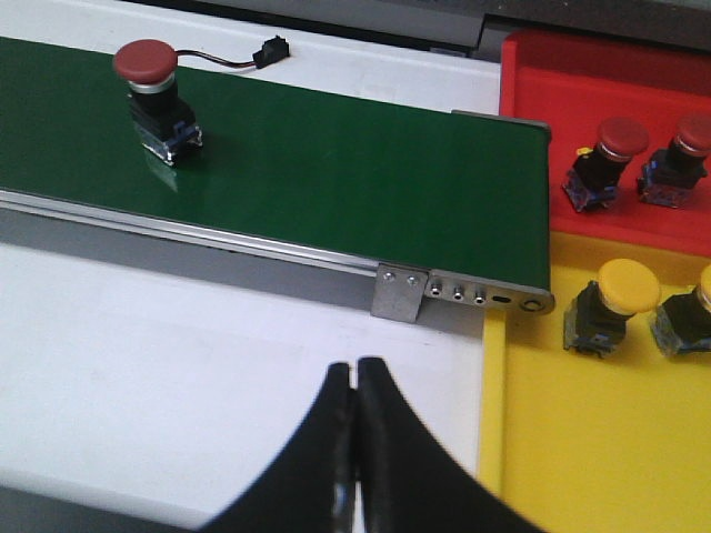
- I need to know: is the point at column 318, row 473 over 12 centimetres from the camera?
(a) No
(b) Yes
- (a)
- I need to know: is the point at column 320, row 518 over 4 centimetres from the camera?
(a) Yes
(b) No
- (a)
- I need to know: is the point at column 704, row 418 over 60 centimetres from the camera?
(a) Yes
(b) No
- (b)
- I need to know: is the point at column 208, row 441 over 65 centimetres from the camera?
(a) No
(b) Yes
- (a)
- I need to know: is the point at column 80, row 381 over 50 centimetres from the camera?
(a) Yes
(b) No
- (b)
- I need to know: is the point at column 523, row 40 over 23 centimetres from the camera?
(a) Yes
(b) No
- (a)
